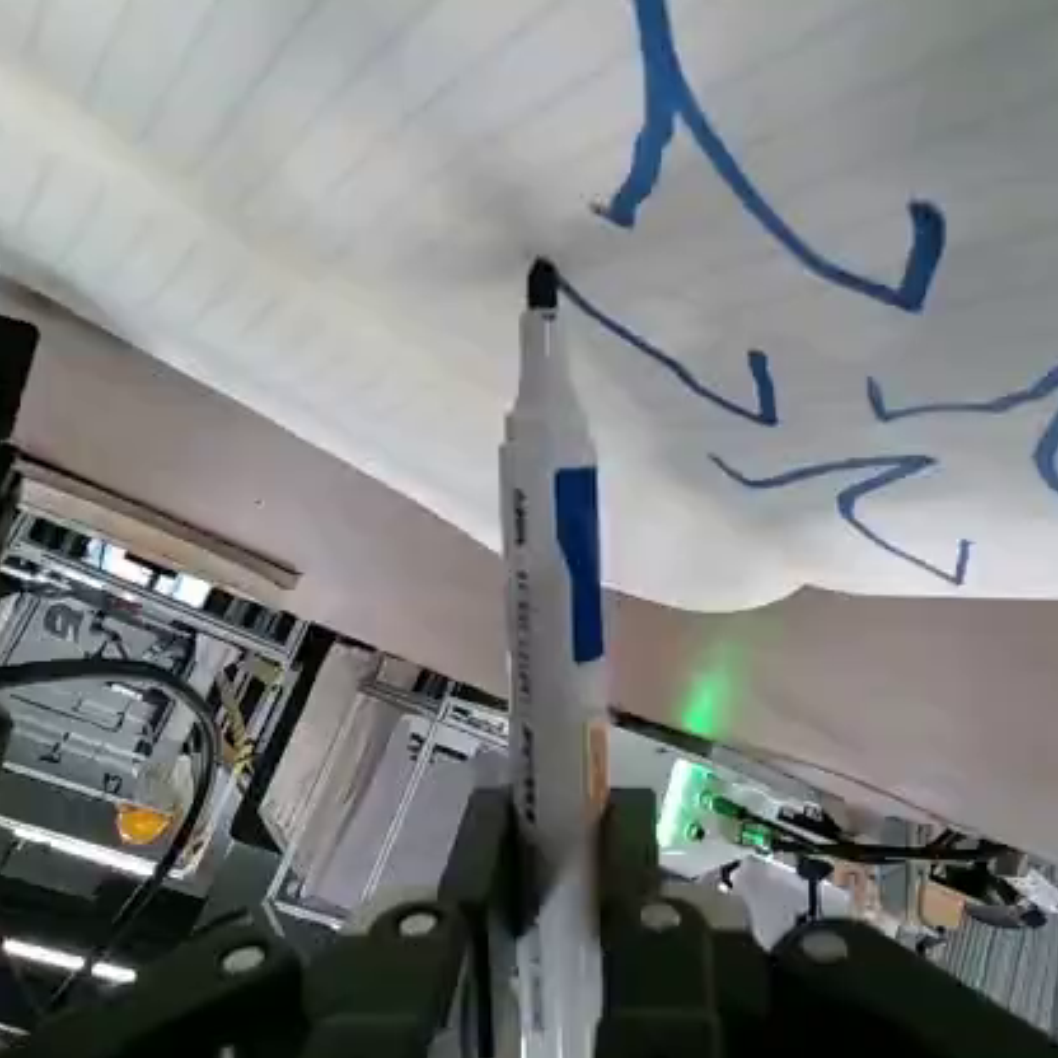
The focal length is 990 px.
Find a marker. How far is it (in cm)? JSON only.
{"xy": [550, 464], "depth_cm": 12.6}
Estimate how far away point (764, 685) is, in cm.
49.3
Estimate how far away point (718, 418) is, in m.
0.172
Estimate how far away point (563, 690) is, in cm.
13.2
